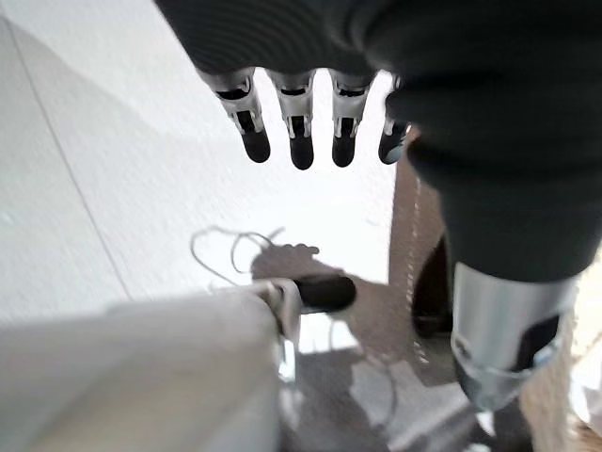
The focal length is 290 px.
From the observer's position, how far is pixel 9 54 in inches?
21.14

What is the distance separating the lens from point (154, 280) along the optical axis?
1.600 feet

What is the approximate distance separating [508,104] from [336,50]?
4.2cm

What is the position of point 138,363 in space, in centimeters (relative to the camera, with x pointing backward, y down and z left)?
(-13.4, 5.5, 7.7)

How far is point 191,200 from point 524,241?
1.746ft

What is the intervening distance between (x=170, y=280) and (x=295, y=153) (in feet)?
1.307

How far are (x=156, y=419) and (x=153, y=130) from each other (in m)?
0.547

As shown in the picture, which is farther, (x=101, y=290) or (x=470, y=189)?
(x=101, y=290)

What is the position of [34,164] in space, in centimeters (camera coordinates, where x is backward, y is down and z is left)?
(-50.3, -13.4, 46.8)

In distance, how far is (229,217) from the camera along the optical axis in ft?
1.730

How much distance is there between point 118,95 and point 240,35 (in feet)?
2.048

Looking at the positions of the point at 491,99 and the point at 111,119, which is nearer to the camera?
the point at 491,99

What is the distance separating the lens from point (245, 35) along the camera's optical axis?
0.070 meters

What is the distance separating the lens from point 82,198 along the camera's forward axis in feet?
1.646

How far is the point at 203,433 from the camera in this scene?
0.469 ft

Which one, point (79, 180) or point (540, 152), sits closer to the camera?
point (540, 152)

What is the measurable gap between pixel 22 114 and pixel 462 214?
739mm

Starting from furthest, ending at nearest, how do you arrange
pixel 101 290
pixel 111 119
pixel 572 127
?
pixel 111 119 > pixel 101 290 > pixel 572 127

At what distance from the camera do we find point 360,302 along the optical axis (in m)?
0.524

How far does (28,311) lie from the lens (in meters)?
0.455

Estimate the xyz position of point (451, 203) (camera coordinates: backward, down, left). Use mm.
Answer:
(-66, -9, -32)

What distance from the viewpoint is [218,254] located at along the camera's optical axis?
0.510 metres

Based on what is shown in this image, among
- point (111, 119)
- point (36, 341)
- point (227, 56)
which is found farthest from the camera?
point (111, 119)
